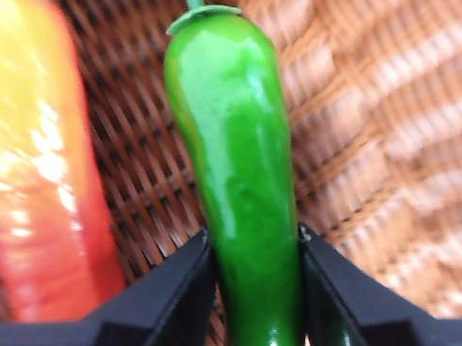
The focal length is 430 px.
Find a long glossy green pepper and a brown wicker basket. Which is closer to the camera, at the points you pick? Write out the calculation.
Long glossy green pepper: pixel (224, 93), depth ≈ 10.7 cm
Brown wicker basket: pixel (411, 28), depth ≈ 13.8 cm
Depths: 10.7 < 13.8
Answer: long glossy green pepper
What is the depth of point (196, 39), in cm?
10.9
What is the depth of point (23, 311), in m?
0.129
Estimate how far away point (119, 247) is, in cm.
15.7
